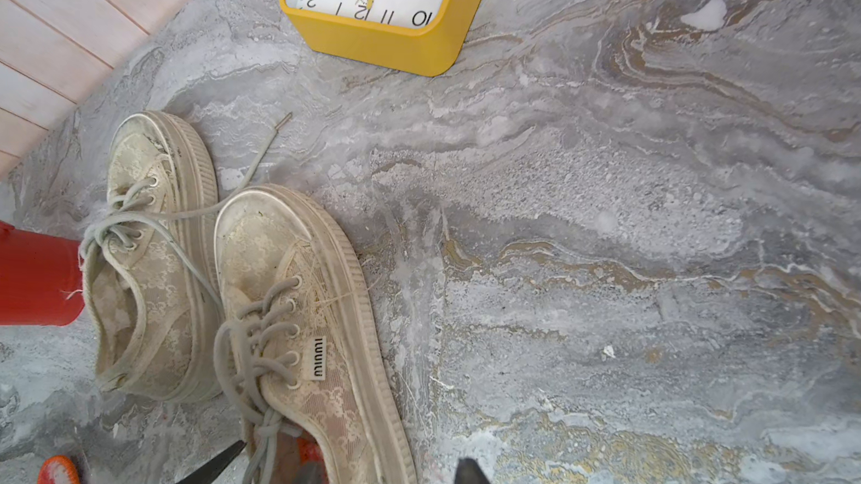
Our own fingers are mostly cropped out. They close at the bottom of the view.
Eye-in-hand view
(1) How far in front of the tool tip does the shoe at column 308, row 385 sit along the gripper's pointing direction, ignoring sideways offset? Measure in cm. Return JSON.
Solution: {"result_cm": 10.7}
(2) teleop check: sideways distance from claw to the shoe at column 308, row 385? Measure in cm. Return JSON. Use signs: + is right.
Solution: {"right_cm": -5.1}
